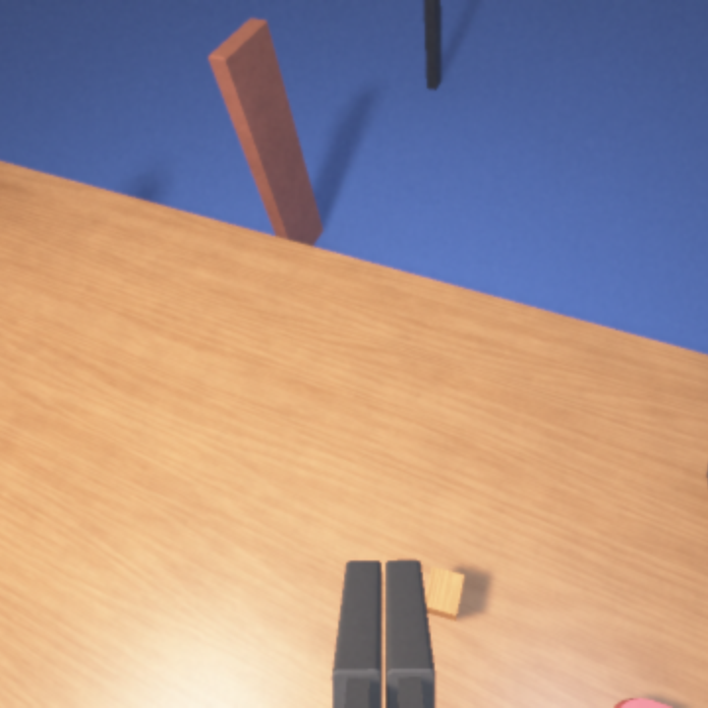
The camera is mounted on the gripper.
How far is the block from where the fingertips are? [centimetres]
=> The block lies roughly 30.3cm from the fingertips.
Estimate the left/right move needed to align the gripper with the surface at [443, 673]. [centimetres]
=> Centering the tool tip on the surface at [443, 673] calls for a sideways translation of 4.9cm to the right.
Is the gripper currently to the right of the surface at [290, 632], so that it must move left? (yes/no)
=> Yes
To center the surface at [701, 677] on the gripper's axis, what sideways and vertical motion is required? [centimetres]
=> To center the surface at [701, 677] on the tool axis, the gripper moves 25.0cm to the right and 22.8cm down.
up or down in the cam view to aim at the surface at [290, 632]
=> As shown by the wrist cam, the gripper reaches the surface at [290, 632] in aim by moving down.
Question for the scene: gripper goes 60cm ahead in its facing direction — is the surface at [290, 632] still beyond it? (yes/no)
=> No
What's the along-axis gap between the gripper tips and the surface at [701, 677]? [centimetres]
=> Only counting the approach direction, the surface at [701, 677] is forward of the fingertip plane by 22.3cm.
